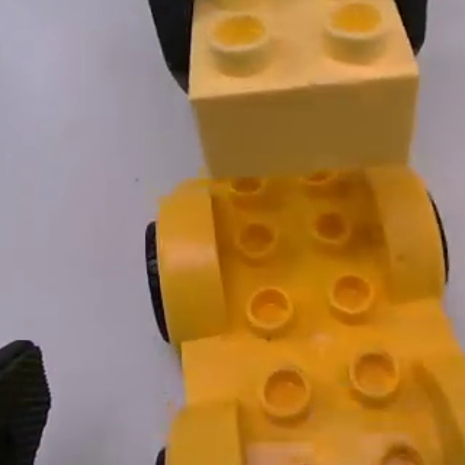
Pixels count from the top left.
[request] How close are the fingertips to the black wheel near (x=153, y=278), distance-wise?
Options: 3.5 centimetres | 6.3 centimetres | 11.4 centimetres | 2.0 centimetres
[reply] 3.5 centimetres
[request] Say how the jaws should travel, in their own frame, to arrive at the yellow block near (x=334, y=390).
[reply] 0.7 centimetres to the right, 0.8 centimetres down, 0.3 centimetres forward.
